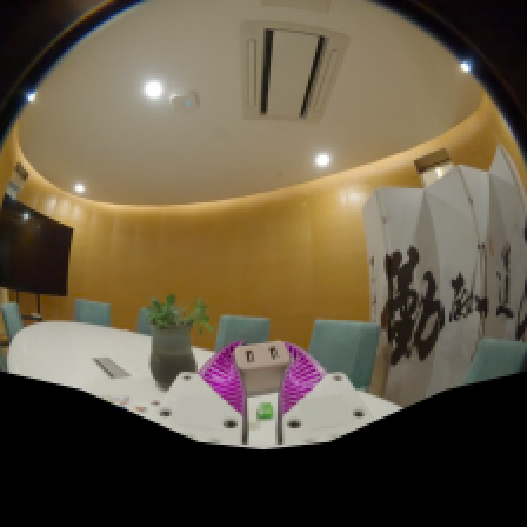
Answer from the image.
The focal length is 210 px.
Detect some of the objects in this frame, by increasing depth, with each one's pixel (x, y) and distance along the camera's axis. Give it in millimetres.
- small green object: [267, 410]; 524 mm
- gray plant pot: [170, 349]; 645 mm
- green potted plant: [172, 323]; 674 mm
- teal chair: [347, 347]; 1080 mm
- white smoke detector: [187, 102]; 1220 mm
- teal chair: [231, 328]; 1680 mm
- teal chair: [142, 323]; 1731 mm

